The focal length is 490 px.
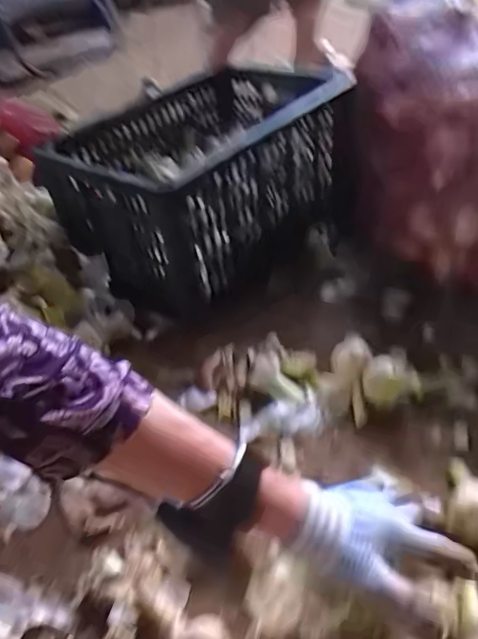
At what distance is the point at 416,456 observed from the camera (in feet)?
1.788

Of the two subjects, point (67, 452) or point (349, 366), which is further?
point (349, 366)

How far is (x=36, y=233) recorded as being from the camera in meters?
0.783

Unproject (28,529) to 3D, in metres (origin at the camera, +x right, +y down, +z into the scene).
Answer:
(-0.228, 0.227, 0.522)

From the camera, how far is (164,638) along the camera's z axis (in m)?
0.406

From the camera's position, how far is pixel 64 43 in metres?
2.172

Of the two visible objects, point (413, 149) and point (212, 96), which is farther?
point (212, 96)

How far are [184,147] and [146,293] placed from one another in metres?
0.313

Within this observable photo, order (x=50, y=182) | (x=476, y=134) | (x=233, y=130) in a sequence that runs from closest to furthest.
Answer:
(x=476, y=134) < (x=50, y=182) < (x=233, y=130)

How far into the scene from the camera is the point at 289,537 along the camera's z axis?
1.142ft

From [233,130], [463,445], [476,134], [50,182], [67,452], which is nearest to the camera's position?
[67,452]

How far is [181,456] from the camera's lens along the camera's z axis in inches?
13.38

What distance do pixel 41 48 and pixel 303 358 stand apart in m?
2.234

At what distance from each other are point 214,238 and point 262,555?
411mm

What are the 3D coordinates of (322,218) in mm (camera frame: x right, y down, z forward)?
(141, -170, 839)

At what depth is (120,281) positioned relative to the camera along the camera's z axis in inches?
30.68

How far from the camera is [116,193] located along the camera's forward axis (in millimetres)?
644

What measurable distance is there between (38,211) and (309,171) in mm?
463

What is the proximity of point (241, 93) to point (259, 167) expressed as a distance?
1.049 ft

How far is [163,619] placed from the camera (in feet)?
1.372

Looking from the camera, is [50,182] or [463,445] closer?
[463,445]

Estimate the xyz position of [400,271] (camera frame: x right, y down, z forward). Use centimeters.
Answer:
(27.9, -8.3, 86.0)

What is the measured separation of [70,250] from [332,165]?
0.469 meters
